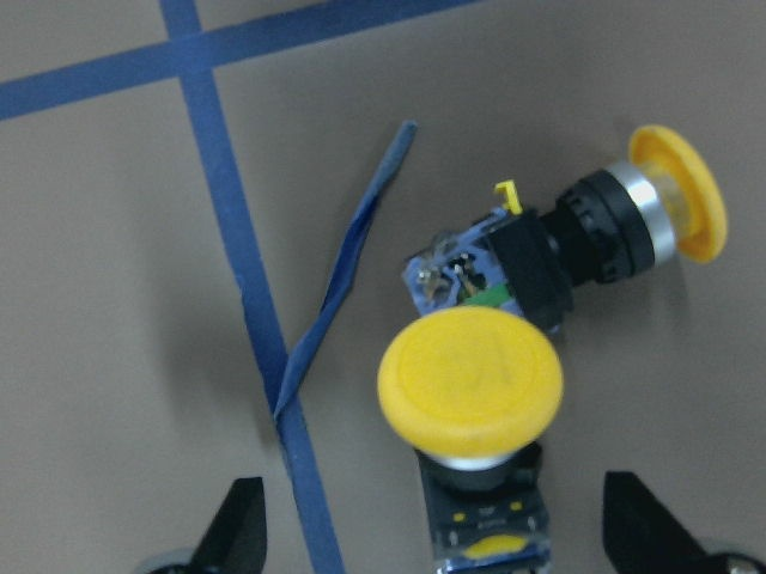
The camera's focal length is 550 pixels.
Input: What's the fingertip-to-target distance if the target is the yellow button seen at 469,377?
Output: roughly 6.2 cm
